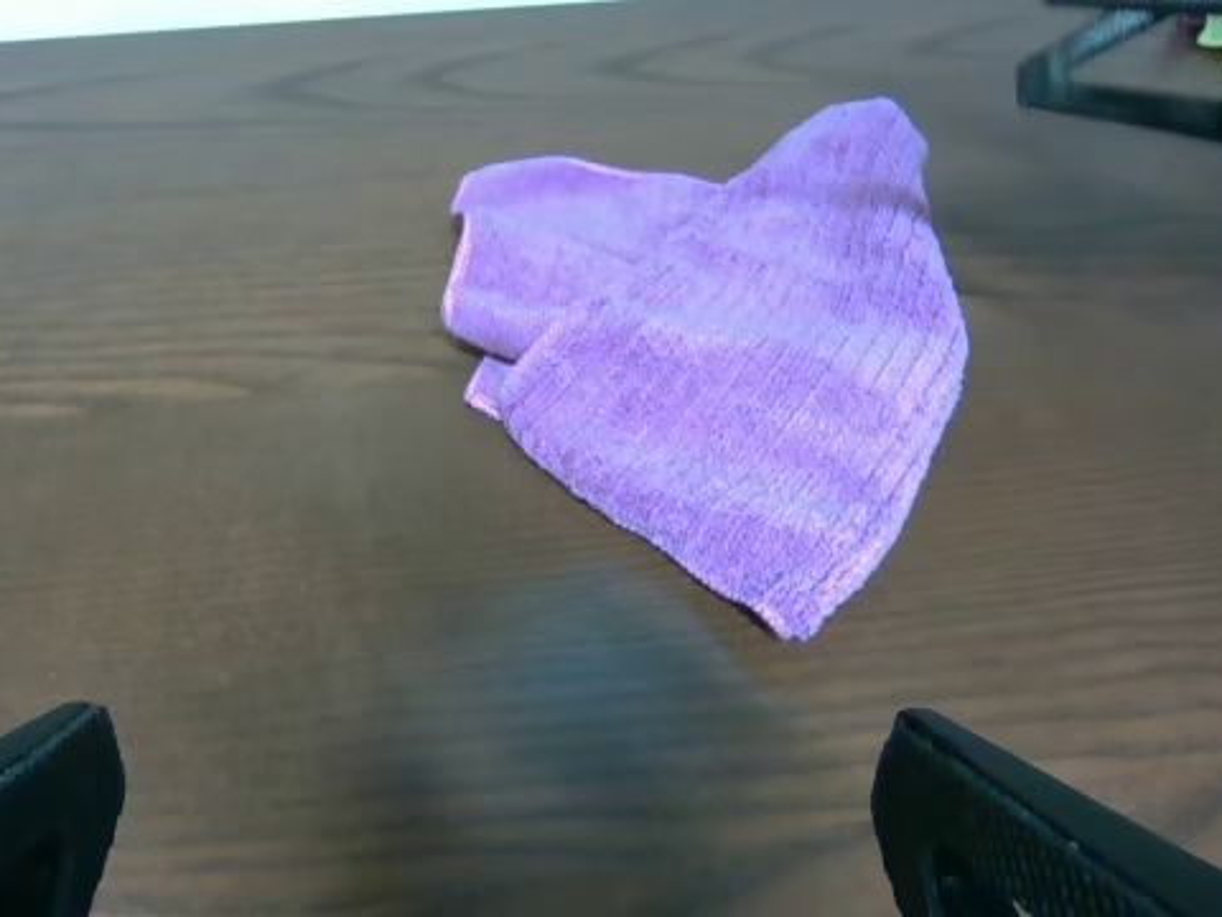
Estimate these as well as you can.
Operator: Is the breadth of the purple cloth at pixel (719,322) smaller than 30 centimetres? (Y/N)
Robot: Y.
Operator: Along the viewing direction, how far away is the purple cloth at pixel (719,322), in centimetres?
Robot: Approximately 33 centimetres.
